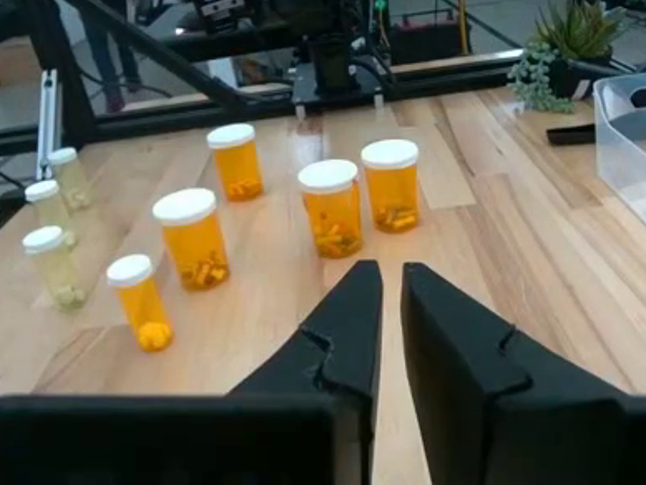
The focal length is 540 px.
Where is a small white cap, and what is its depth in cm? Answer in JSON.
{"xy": [185, 208], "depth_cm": 38.5}
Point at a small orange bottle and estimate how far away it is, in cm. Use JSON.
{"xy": [128, 274], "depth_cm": 32.5}
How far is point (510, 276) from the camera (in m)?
0.37
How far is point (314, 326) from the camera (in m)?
0.07
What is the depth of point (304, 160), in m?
0.60
